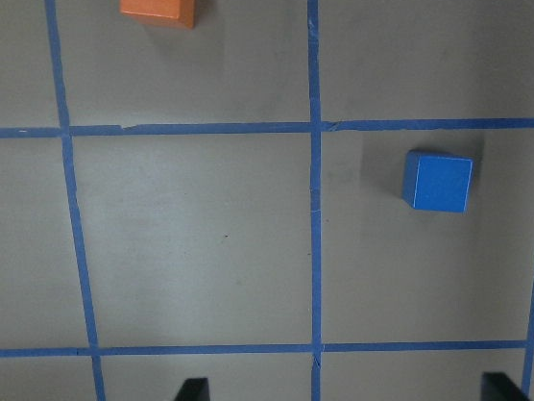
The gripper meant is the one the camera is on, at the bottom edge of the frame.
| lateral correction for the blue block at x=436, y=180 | right |
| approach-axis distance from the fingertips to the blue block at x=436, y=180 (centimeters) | 25.2 |
